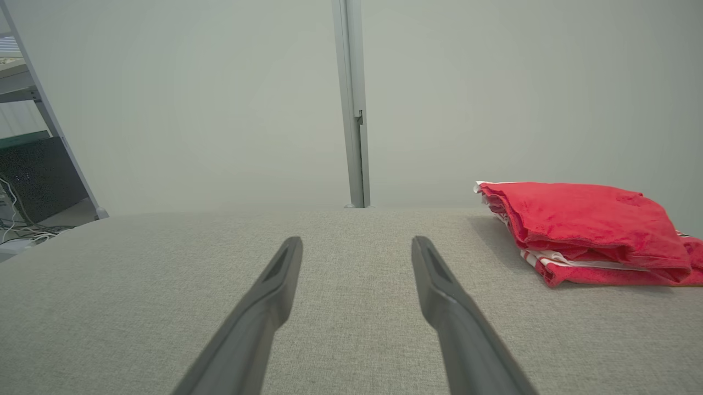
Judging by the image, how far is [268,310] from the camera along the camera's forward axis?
0.241 ft

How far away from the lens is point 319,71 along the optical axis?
67.3 centimetres

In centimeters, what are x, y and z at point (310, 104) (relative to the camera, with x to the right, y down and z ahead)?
(-10.9, -30.4, 71.4)

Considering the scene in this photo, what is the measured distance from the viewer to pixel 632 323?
0.212 metres

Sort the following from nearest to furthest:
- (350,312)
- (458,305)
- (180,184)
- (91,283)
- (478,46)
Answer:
(458,305) < (350,312) < (91,283) < (478,46) < (180,184)

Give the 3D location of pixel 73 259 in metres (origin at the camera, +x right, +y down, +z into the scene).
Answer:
(-0.408, 0.060, 0.383)

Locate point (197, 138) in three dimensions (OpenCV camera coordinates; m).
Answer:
(-0.462, -0.243, 0.809)

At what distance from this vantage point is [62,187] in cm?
179.4

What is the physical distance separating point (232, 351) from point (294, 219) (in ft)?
1.307

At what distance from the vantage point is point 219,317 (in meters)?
0.254

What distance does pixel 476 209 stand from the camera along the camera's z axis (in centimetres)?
44.3

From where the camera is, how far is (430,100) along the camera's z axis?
2.117 feet

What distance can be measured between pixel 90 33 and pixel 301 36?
61.7cm

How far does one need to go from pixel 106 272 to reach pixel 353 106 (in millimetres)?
603

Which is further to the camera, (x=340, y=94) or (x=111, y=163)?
(x=111, y=163)

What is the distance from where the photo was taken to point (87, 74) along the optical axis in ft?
2.522

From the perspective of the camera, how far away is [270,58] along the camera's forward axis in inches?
26.69

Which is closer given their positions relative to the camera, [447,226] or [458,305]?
[458,305]

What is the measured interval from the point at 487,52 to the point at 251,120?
612mm

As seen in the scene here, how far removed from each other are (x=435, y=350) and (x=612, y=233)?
0.658ft

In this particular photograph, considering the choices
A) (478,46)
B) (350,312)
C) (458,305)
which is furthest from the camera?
(478,46)

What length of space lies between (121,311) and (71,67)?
0.954 meters

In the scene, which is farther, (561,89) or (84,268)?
(561,89)
